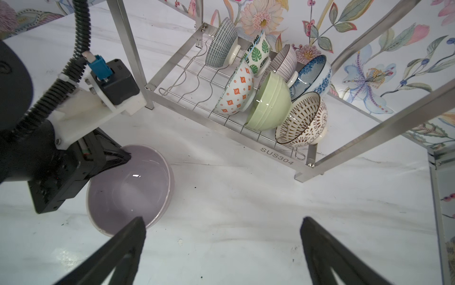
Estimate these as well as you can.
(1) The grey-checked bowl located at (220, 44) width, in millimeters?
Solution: Roughly 71mm.
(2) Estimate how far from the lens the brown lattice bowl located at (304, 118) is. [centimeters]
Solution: Roughly 34.4cm.
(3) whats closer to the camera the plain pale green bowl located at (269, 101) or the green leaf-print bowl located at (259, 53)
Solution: The plain pale green bowl.
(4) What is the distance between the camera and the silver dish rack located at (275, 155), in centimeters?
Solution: Roughly 30.7cm.
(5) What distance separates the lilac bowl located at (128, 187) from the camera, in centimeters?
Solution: Roughly 26.9cm.
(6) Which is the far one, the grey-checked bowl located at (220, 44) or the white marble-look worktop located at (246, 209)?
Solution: The grey-checked bowl.
